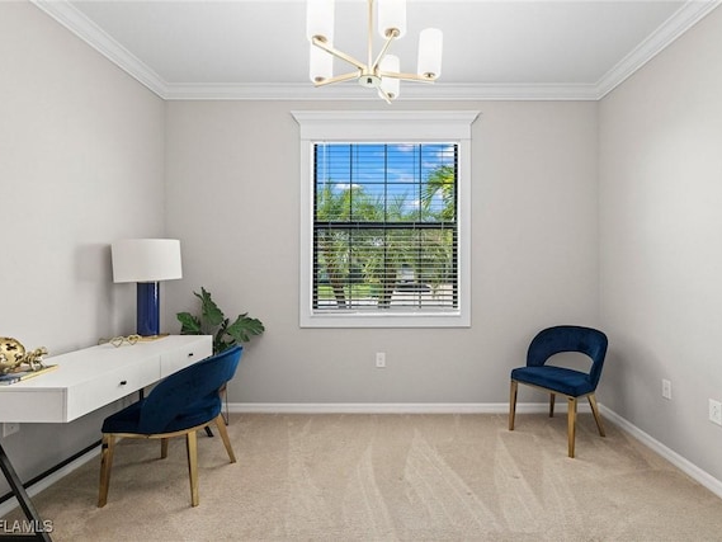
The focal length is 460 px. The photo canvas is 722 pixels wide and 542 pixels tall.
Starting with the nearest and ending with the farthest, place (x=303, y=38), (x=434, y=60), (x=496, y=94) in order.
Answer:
1. (x=434, y=60)
2. (x=303, y=38)
3. (x=496, y=94)

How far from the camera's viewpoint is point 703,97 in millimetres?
2529

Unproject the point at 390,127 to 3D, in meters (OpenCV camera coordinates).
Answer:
(0.24, -1.19, 3.79)

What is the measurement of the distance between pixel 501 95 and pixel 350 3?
5.49 ft

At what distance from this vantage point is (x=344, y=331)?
3.83 meters

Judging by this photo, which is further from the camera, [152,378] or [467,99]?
[467,99]

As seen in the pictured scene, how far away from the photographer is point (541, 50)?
10.2 ft

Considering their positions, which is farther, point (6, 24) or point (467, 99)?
point (467, 99)

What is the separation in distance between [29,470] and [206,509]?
1011mm

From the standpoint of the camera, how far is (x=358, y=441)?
319 cm

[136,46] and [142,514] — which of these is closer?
[142,514]

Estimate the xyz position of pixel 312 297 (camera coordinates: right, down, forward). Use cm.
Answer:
(-40, 22, 385)

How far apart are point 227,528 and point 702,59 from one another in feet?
11.6

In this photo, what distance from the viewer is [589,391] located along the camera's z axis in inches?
118

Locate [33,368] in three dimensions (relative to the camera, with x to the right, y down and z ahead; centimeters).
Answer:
(-155, 46, 221)

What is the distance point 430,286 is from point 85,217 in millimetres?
2550

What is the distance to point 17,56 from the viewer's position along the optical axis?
237 cm

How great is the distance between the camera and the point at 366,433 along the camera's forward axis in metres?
3.33

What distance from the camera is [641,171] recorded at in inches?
123

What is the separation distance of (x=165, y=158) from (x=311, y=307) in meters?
1.74

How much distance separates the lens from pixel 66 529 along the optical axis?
2.16 meters

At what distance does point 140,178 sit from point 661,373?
155 inches

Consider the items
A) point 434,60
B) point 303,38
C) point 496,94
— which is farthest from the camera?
point 496,94
